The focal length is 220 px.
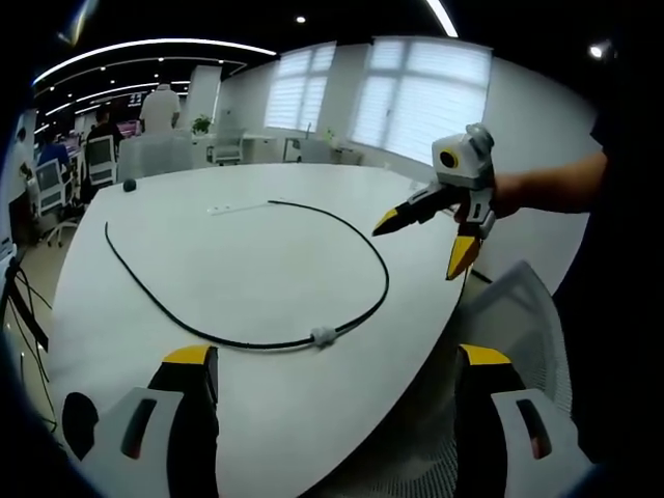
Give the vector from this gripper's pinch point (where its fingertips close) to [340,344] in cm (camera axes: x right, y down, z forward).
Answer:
(0.4, 6.8, 16.4)

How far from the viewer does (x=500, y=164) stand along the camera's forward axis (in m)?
1.685

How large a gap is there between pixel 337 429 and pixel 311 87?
4.385m

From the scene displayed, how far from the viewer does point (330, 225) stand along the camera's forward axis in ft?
1.969

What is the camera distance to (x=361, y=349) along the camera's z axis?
279 millimetres

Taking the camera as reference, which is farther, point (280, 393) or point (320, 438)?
point (280, 393)

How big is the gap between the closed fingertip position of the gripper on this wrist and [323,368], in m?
0.153

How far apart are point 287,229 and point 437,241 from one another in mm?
496

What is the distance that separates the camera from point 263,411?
0.576ft

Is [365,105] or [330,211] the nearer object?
[330,211]

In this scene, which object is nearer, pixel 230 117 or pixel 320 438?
pixel 320 438

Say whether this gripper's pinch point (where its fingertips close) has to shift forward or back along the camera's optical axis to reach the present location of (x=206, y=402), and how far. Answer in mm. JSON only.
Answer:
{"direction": "back", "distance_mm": 58}

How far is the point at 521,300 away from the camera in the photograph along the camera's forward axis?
252mm

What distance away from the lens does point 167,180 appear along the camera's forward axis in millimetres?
702

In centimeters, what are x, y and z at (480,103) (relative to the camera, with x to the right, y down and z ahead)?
(160.9, -164.0, 160.0)

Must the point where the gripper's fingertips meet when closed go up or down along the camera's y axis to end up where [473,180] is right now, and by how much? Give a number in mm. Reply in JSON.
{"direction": "up", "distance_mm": 146}

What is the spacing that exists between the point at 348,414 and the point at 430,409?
4.39 inches

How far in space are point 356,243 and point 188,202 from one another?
1.700 ft

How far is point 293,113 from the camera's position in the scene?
11.969ft

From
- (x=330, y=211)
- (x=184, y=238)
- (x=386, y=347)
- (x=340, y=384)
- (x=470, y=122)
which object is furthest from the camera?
(x=470, y=122)

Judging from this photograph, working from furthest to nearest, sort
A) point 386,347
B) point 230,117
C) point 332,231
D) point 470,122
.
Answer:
1. point 230,117
2. point 470,122
3. point 332,231
4. point 386,347

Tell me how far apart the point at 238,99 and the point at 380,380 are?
23.817 ft

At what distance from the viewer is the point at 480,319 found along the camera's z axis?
1.088ft

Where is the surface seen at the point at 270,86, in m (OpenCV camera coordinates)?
(-1.529, -3.881, 3.924)

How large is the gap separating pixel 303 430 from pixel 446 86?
3.002m

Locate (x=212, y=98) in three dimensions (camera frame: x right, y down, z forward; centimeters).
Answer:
(-361.4, -451.0, 450.2)

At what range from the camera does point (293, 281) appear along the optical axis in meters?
0.371
